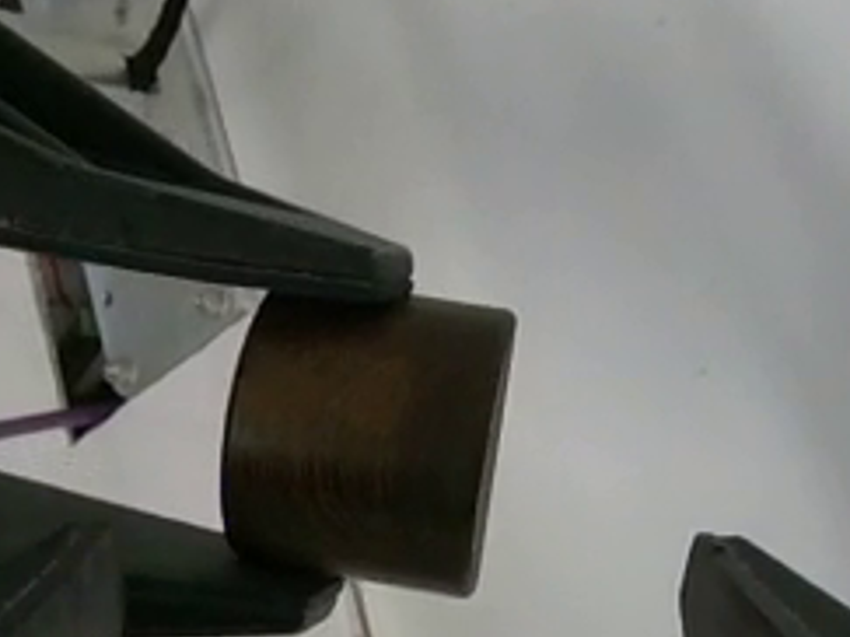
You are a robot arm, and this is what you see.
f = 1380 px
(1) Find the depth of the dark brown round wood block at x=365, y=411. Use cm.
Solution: 15.5cm.
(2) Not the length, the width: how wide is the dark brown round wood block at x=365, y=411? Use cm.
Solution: 3.1cm.
